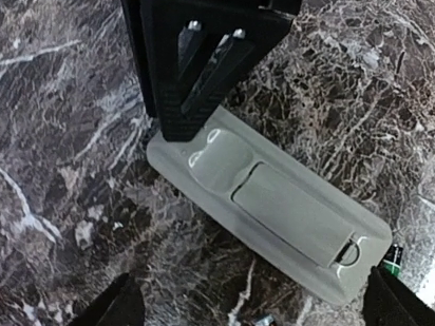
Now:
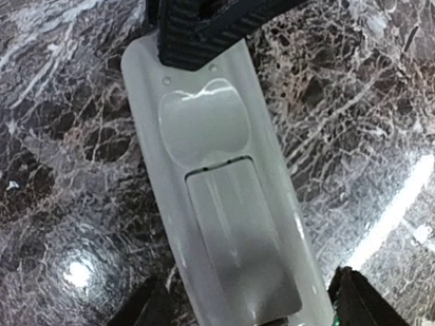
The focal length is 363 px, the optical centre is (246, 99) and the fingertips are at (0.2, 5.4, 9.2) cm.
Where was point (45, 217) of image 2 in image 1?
[147, 245]
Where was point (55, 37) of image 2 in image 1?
[135, 113]
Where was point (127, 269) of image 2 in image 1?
[216, 273]
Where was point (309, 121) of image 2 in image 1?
[334, 139]
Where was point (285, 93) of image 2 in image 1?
[312, 123]
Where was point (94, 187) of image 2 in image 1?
[183, 215]
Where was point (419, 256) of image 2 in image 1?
out of view
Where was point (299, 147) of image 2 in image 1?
[330, 159]
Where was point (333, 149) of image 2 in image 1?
[355, 156]
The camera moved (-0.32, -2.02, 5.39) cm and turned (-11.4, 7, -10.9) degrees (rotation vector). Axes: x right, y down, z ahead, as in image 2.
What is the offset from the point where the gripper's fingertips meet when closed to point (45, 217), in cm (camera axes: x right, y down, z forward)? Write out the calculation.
In image 1: (147, 245)
Lens distortion: significant, but it mostly cancels in the depth
With the camera's turn undone = (147, 245) rotated by (11.4, -7, 10.9) degrees = (85, 146)
Shift in y = 146 - 217 = -71 px
Pixels from centre = 146 - 99 = 47 px
Depth = (focal length * move down - pixels from centre * move ahead) / shift = (363 * (-2.02) - 47 * 5.39) / (-71) = (-733.26 - 253.33) / (-71) = -986.59 / (-71) = 13.9 cm
Right of the camera: about -8.9 cm
Down from the camera: about 5.3 cm
Offset = (right, down, depth) - fingertips = (-8.9, 5.3, 13.9) - (0.2, 5.4, 9.2) = (-9.1, -0.1, 4.7) cm
Would closing now pinch that exact spot? no
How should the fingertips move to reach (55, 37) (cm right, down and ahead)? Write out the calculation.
In image 1: (135, 113)
Lens distortion: too large to triangulate
Estimated depth: about 14.6 cm
Right of the camera: about -8.6 cm
Down from the camera: about -2.8 cm
Offset = (right, down, depth) - fingertips = (-8.6, -2.8, 14.6) - (0.2, 5.4, 9.2) = (-8.8, -8.2, 5.4) cm
Would closing now pinch that exact spot? no
